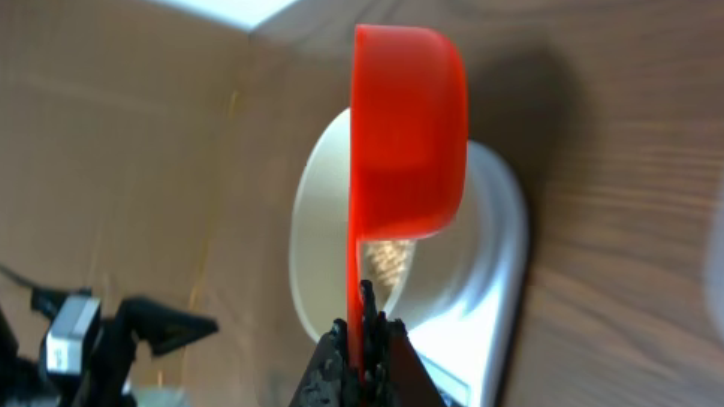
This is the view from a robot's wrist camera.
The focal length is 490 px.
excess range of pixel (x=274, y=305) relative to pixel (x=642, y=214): 41.6 centimeters
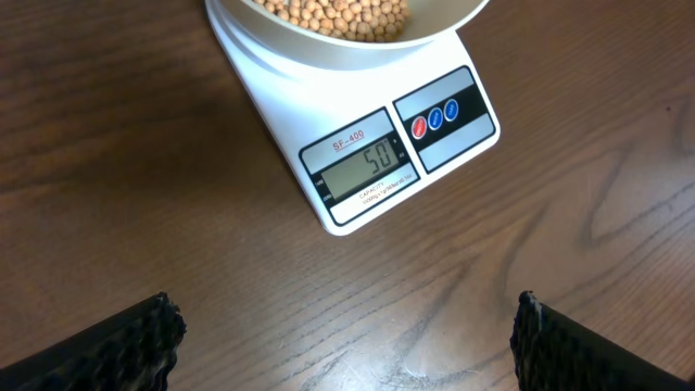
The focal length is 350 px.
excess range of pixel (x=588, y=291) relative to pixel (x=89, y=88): 7.1 centimeters
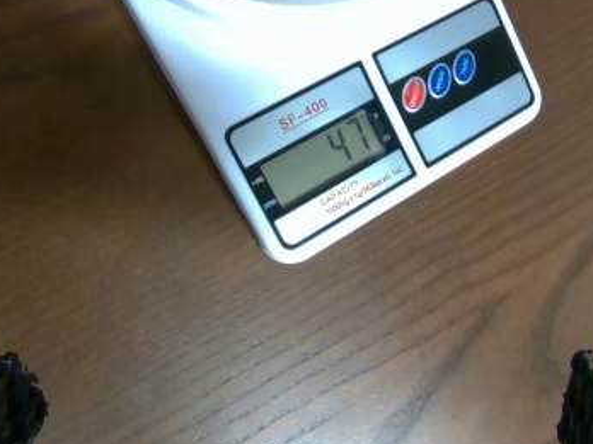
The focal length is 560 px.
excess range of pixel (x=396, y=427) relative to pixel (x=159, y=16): 3.3 centimeters
